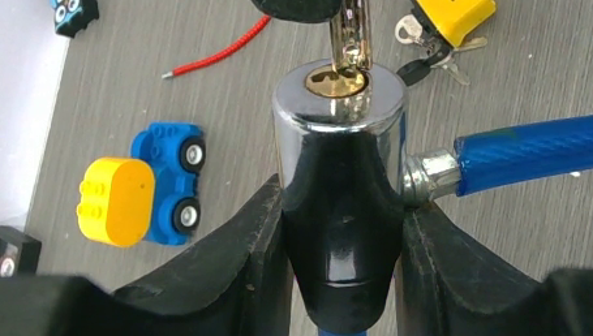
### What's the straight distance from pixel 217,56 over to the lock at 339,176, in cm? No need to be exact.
Around 38cm, point to point.

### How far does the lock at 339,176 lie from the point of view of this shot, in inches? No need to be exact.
I'd estimate 4in.

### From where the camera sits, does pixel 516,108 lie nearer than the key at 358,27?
No.

